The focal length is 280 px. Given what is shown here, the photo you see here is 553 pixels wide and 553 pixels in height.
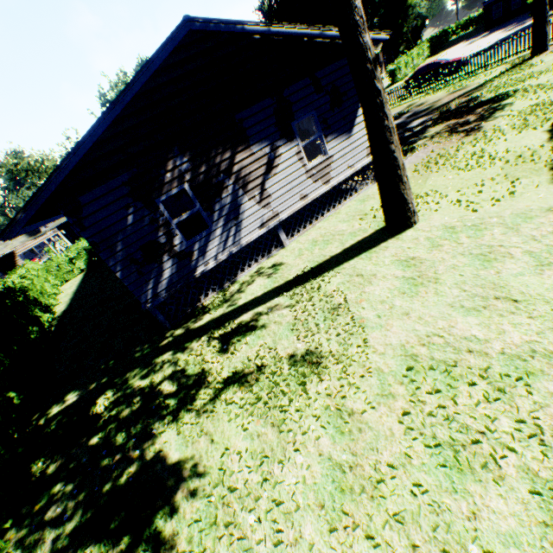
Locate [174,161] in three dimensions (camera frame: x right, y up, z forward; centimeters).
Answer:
(-288, 328, 785)

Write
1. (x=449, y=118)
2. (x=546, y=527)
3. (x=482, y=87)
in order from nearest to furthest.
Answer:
1. (x=546, y=527)
2. (x=449, y=118)
3. (x=482, y=87)

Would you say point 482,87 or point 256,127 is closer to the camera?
point 256,127

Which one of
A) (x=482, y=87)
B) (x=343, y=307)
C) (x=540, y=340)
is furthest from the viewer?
(x=482, y=87)

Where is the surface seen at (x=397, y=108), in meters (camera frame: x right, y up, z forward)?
(9.91, 13.71, 22.56)

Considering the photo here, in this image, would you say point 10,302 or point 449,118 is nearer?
point 10,302

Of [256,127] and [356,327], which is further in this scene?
[256,127]

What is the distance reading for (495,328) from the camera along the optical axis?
4.31m

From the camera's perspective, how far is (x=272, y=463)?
4.14 metres

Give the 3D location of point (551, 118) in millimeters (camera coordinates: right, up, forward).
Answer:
(9012, 5164, 9055)

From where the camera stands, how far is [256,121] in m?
8.56

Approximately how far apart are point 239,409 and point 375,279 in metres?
4.11

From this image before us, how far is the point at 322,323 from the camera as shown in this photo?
6105 millimetres

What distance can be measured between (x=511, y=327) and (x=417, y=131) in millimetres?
14110

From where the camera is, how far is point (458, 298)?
5.07 metres

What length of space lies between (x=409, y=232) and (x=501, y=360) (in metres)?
4.35

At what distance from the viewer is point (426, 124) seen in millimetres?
15102

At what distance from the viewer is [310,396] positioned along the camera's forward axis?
4781mm

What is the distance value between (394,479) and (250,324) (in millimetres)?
4628

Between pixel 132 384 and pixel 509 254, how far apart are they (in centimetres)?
927

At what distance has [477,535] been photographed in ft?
8.94

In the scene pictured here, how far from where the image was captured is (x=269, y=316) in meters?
7.19

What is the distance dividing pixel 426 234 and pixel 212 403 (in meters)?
6.46
